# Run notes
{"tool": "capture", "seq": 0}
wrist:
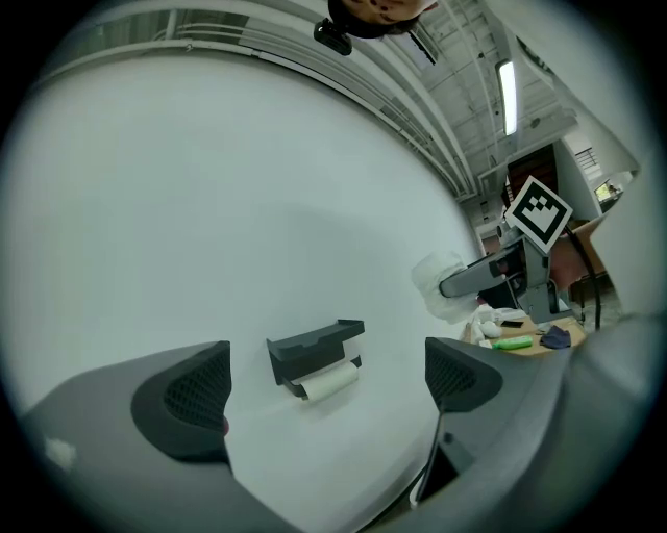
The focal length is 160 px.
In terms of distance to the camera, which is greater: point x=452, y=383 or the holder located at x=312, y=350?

the holder located at x=312, y=350

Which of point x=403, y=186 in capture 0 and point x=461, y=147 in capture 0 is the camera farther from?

point x=461, y=147 in capture 0

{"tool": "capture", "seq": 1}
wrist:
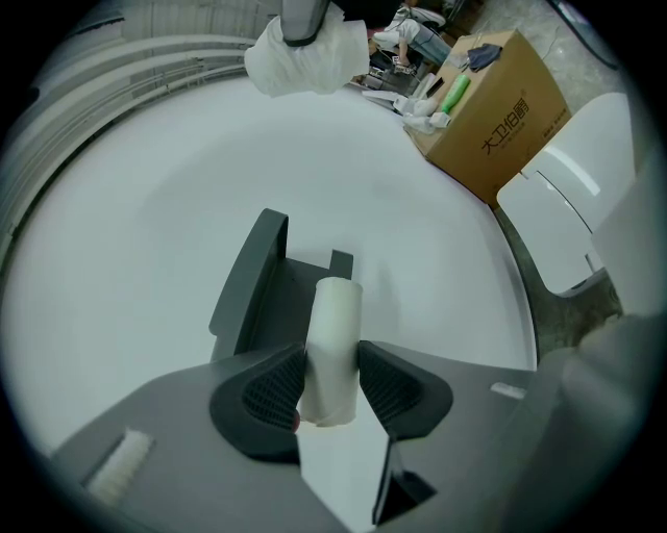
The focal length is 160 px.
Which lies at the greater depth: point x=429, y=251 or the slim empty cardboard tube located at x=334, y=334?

point x=429, y=251

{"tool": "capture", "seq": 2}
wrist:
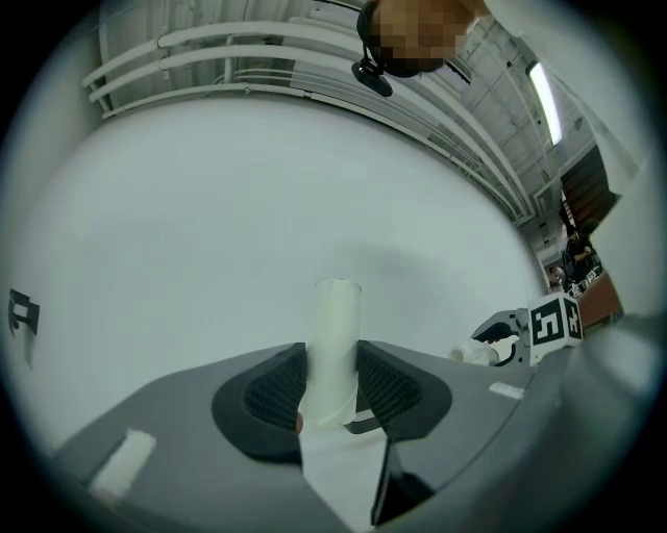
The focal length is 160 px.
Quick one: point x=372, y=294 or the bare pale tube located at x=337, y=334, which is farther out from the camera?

point x=372, y=294

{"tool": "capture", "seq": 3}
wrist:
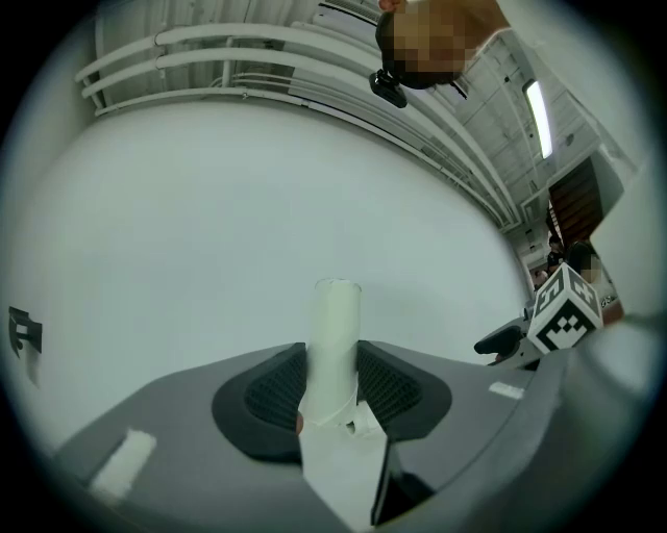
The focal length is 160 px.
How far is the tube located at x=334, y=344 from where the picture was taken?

approximately 10.5cm

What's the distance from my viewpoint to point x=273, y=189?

approximately 45.9cm

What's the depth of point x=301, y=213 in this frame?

approximately 46.2cm

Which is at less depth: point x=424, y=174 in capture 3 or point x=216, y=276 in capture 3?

point x=216, y=276 in capture 3

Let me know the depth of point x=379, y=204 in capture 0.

approximately 62.1cm

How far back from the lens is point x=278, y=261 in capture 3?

approximately 37.6cm

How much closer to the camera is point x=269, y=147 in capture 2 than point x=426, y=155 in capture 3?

67.3cm

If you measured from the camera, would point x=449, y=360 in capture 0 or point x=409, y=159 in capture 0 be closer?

point x=449, y=360 in capture 0

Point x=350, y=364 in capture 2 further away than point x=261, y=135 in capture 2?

no

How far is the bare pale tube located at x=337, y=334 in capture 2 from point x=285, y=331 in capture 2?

approximately 18.4cm

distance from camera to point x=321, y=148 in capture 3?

approximately 67.5cm

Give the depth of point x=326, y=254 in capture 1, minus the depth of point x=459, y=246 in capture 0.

-123.2cm

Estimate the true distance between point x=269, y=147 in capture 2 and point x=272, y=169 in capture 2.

approximately 14.5cm

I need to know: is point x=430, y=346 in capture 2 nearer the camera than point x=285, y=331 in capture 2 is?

no

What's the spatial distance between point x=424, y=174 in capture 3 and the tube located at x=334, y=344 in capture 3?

approximately 151.5cm

